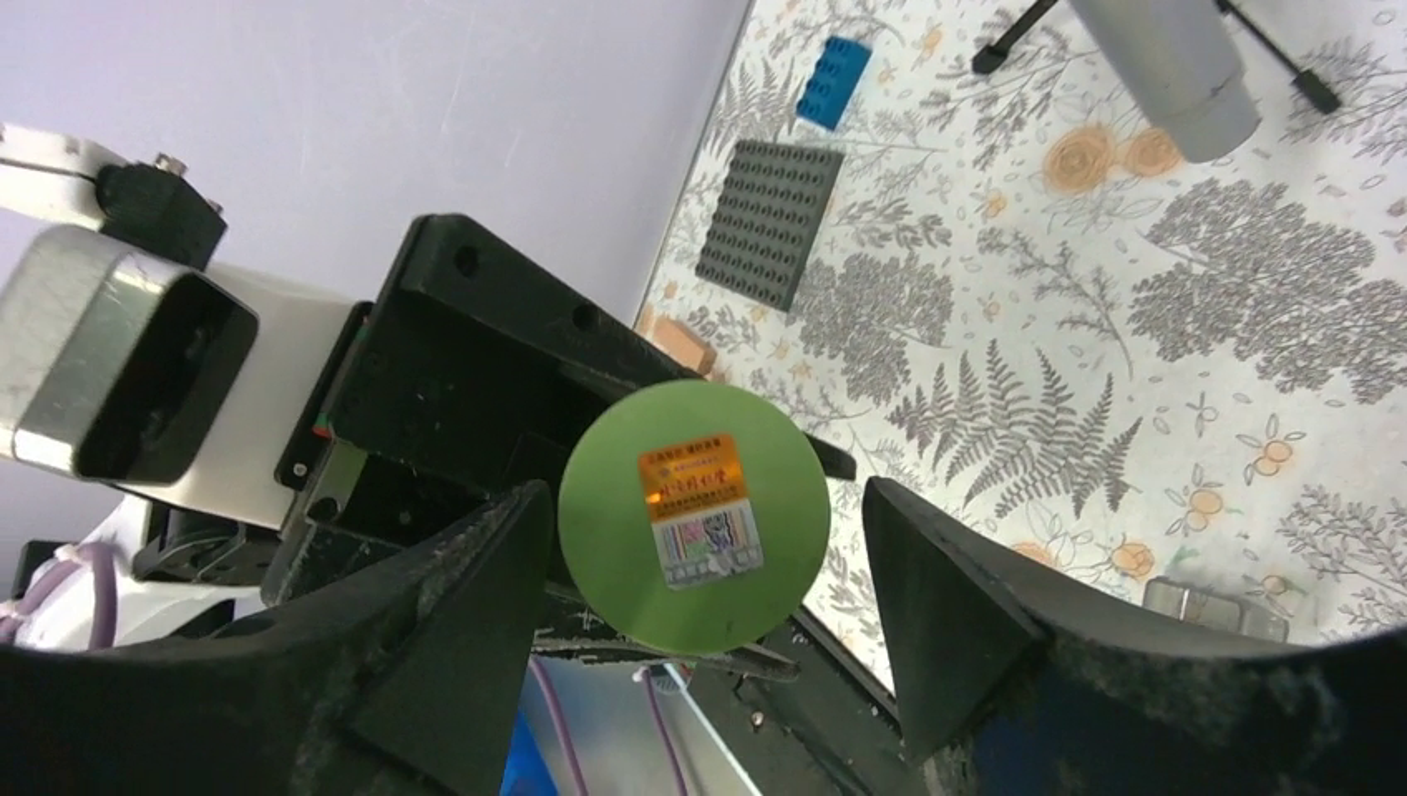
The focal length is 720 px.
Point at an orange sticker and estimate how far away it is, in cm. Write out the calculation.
Pixel: (691, 471)
Opposite edges: (644, 489), (741, 465)
Apparent span = sqrt((741 - 644)**2 + (489 - 465)**2) = 100 px
Physical span ~ 1.8 cm
Depth = focal length * physical span / apparent span = 720 * 1.8 / 100 = 13.0 cm
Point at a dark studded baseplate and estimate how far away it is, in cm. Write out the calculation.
Pixel: (774, 198)
Opposite edges: (740, 293), (791, 145)
Apparent span = sqrt((791 - 740)**2 + (293 - 145)**2) = 157 px
Physical span ~ 12.7 cm
Depth = focal length * physical span / apparent span = 720 * 12.7 / 157 = 58.2 cm
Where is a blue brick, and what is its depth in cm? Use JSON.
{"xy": [842, 62], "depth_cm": 53.7}
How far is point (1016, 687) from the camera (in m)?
0.07
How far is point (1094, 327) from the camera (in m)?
0.39
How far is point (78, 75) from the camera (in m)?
0.51
